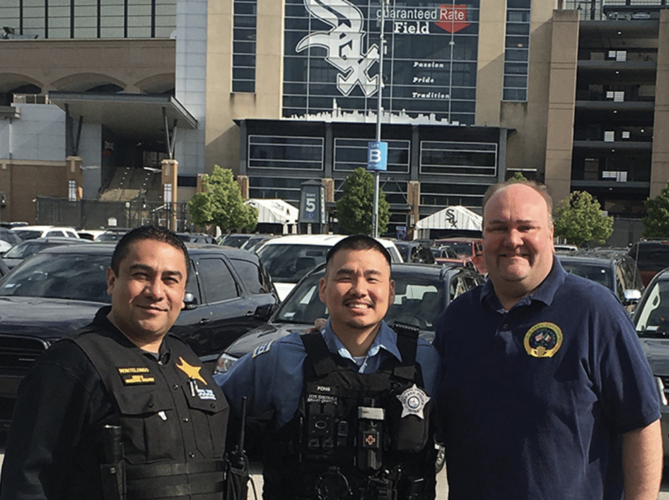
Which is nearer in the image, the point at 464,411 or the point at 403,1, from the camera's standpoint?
the point at 464,411

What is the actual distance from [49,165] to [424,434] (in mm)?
74068

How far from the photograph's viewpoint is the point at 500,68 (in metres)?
67.9

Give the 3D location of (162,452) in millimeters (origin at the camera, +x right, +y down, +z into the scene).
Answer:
(-541, 637, 2666)

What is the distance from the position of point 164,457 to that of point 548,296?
56.9 inches

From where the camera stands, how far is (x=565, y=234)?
59812mm

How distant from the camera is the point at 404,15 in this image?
67625 mm

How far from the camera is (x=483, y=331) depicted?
123 inches

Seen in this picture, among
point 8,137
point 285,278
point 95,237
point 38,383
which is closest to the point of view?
point 38,383

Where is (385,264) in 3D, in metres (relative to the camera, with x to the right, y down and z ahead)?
(0.19, 0.05, 3.18)

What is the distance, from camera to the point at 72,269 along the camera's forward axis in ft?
29.1

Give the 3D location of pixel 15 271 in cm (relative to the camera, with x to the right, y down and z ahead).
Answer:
(-338, 23, 898)

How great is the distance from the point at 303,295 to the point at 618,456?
5.27 metres

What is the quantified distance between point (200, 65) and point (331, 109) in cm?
1191

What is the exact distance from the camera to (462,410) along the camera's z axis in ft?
10.0

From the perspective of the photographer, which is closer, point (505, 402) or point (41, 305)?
point (505, 402)

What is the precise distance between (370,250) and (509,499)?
1013 mm

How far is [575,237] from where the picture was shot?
5959cm

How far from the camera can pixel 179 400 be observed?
2.77 metres

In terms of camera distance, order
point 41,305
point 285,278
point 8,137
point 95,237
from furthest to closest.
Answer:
1. point 8,137
2. point 95,237
3. point 285,278
4. point 41,305

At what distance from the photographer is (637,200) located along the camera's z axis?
7250 cm

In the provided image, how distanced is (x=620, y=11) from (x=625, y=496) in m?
84.0

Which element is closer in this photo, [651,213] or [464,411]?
[464,411]
